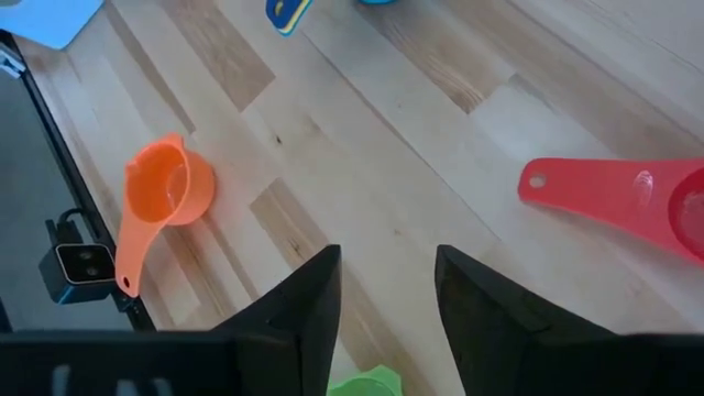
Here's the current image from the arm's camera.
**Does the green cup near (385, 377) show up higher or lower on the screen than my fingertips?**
Lower

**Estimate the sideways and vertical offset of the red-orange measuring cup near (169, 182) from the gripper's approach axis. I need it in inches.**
7.1 inches to the left and 1.7 inches down

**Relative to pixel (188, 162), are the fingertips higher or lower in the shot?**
Lower

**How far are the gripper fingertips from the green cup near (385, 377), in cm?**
Approximately 15.3 centimetres

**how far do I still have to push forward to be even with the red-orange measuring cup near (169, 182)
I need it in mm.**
Approximately 213 millimetres

